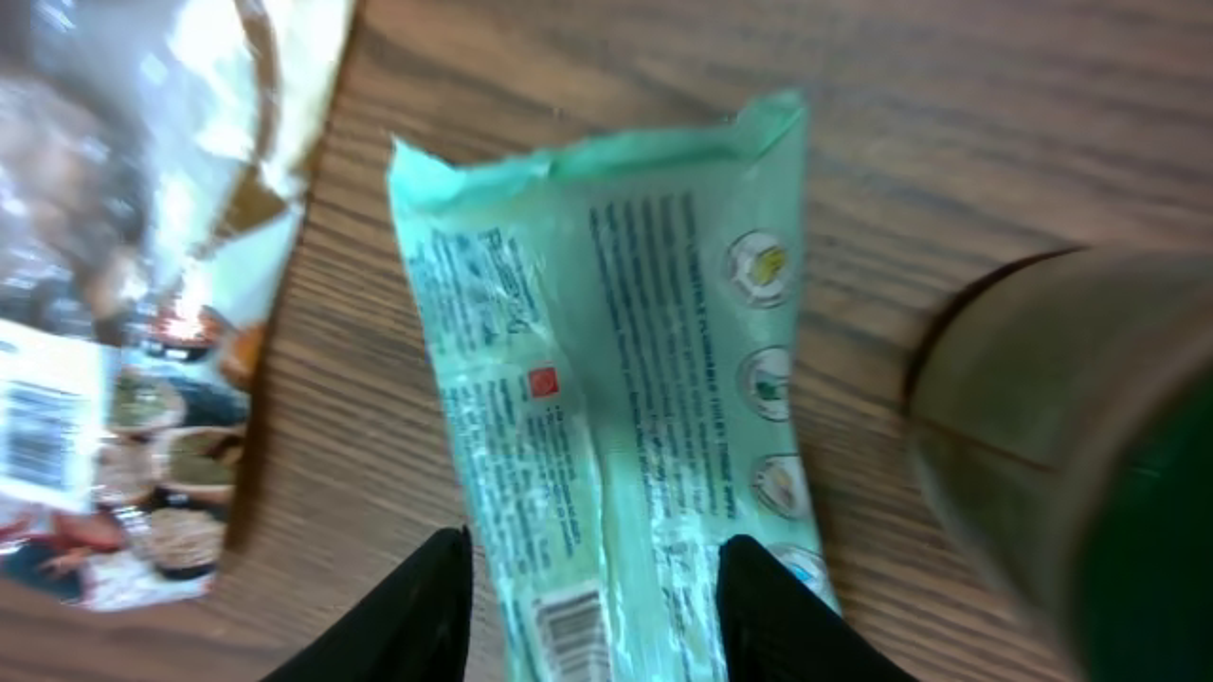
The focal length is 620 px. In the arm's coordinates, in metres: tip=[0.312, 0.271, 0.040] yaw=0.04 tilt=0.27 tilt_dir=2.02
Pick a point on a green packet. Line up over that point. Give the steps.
Green packet: pixel (626, 379)
Where the gripper would land: (614, 498)
Gap right in the image ≈ 0.002 m
Gap up in the image ≈ 0.024 m
Image right, in the arm's axes = (cos(yaw), sin(yaw)) = (cos(0.04), sin(0.04)) = (0.999, 0.040)
Image up, in the arm's axes = (-sin(yaw), cos(yaw)) = (-0.040, 0.999)
Move = gap right × image right + gap up × image up = 0.002 × (0.999, 0.040) + 0.024 × (-0.040, 0.999) = (0.001, 0.024) m
Target = tip + move = (0.312, 0.271) + (0.001, 0.024) = (0.313, 0.295) m
Length of the move = √(0.001² + 0.024²) = 0.024 m
Lined up to begin with (within 0.02 m)? 0.024 ≥ 0.02, so no
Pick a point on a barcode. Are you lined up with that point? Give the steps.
Barcode: pixel (575, 626)
Where the gripper would land: (614, 498)
Gap right in the image ≈ -0.008 m
Gap up in the image ≈ -0.028 m
Image right, in the arm's axes = (cos(yaw), sin(yaw)) = (cos(0.04), sin(0.04)) = (0.999, 0.040)
Image up, in the arm's axes = (-sin(yaw), cos(yaw)) = (-0.040, 0.999)
Move = gap right × image right + gap up × image up = -0.008 × (0.999, 0.040) + (-0.028) × (-0.040, 0.999) = (-0.007, -0.028) m
Target = tip + move = (0.312, 0.271) + (-0.007, -0.028) = (0.305, 0.243) m
Length of the move = √((-0.007)² + (-0.028)²) = 0.029 m
Lined up (within 0.02 m)? 0.029 ≥ 0.02, so no
